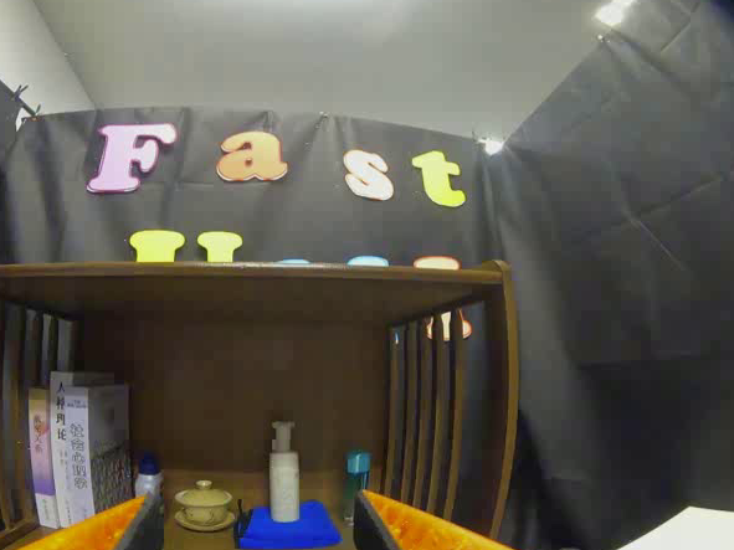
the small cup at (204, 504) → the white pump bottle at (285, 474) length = 5.0 inches
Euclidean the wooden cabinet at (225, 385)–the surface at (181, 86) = 108.6 inches
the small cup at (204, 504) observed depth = 16.8 inches
